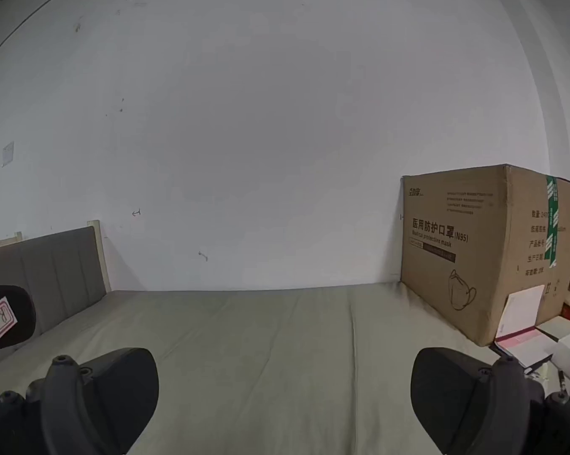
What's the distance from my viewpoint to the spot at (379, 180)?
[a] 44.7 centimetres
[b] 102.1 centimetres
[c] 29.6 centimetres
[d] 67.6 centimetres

b

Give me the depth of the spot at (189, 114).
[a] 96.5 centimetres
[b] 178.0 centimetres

a

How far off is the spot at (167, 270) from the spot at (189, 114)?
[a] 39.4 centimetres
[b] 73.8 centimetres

b

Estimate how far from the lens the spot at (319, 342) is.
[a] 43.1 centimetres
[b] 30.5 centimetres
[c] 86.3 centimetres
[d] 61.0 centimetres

d

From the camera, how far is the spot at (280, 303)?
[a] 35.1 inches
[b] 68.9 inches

a

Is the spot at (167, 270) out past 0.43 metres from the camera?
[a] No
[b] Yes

b

